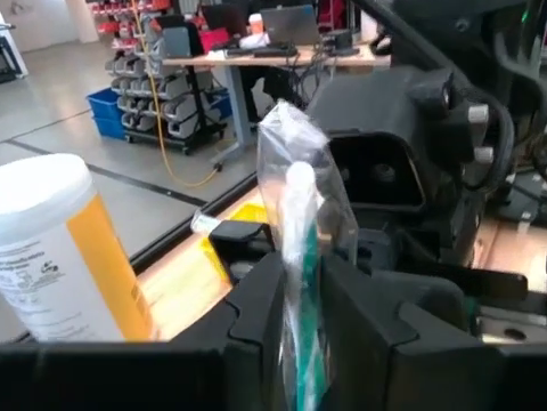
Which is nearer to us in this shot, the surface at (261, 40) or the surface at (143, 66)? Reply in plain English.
The nearer one is the surface at (261, 40).
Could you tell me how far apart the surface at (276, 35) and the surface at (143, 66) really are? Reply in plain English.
I'd say 1.37 meters.
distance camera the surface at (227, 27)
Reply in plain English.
Roughly 2.78 meters from the viewpoint.
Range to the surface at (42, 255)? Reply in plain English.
0.28 meters.
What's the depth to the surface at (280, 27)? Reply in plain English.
Roughly 2.30 meters.
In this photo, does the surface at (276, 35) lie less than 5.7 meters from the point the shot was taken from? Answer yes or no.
Yes.
